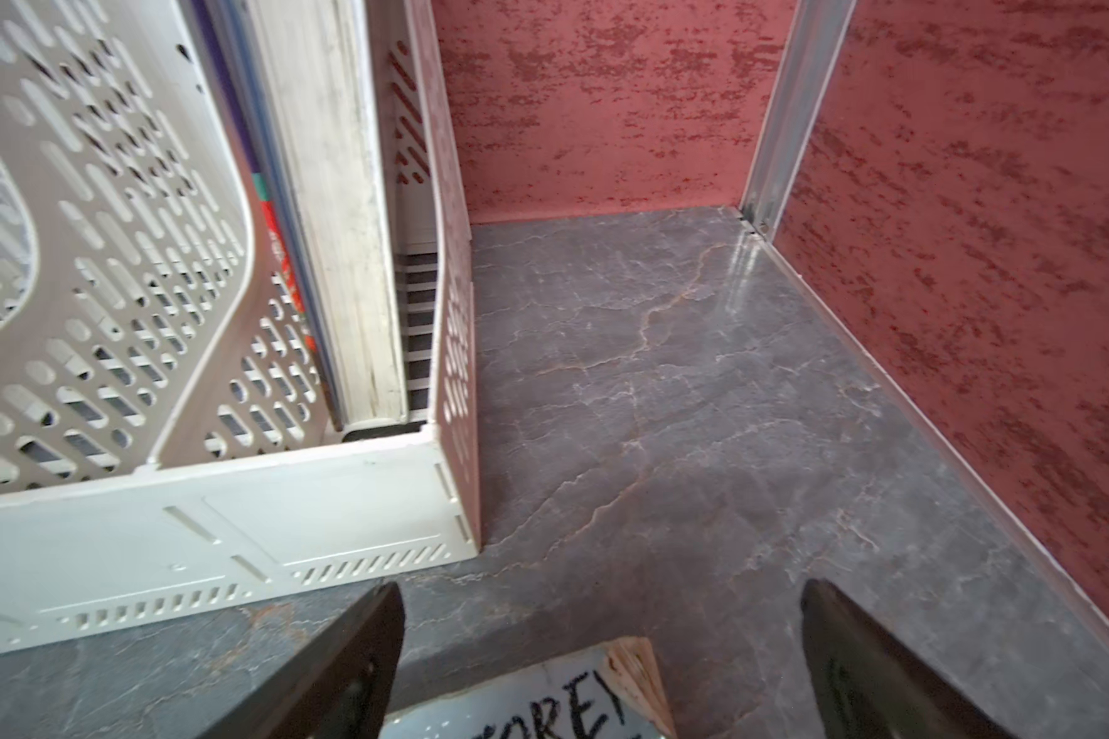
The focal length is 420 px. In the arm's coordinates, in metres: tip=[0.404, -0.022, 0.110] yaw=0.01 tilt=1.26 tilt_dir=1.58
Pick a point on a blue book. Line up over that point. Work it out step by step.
Blue book: pixel (541, 711)
Spot straight below the gripper: (594, 677)
Gap right in the picture: about -0.016 m
Gap up in the picture: about -0.008 m
Picture right, in the arm's axes = (cos(yaw), sin(yaw)) = (cos(0.01), sin(0.01)) = (1.000, 0.010)
Picture up, in the arm's axes = (-sin(yaw), cos(yaw)) = (-0.010, 1.000)
Move = gap right * picture right + gap up * picture up = -0.016 * (1.000, 0.010) + (-0.008) * (-0.010, 1.000) = (-0.016, -0.008) m
Target = tip + move = (0.404, -0.022) + (-0.016, -0.008) = (0.388, -0.030) m
Distance to move = sqrt((-0.016)^2 + (-0.008)^2) = 0.018 m
Lined up already (within 0.02 m)? 0.018 < 0.02, so yes
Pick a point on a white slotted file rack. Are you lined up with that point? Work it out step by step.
White slotted file rack: pixel (214, 522)
Spot straight below the gripper: (594, 677)
Gap right in the picture: about -0.127 m
Gap up in the picture: about 0.032 m
Picture right, in the arm's axes = (cos(yaw), sin(yaw)) = (cos(0.01), sin(0.01)) = (1.000, 0.010)
Picture up, in the arm's axes = (-sin(yaw), cos(yaw)) = (-0.010, 1.000)
Move = gap right * picture right + gap up * picture up = -0.127 * (1.000, 0.010) + 0.032 * (-0.010, 1.000) = (-0.127, 0.031) m
Target = tip + move = (0.404, -0.022) + (-0.127, 0.031) = (0.277, 0.009) m
Distance to move = sqrt((-0.127)^2 + 0.031^2) = 0.131 m
Lined up (within 0.02 m)? 0.131 >= 0.02, so no
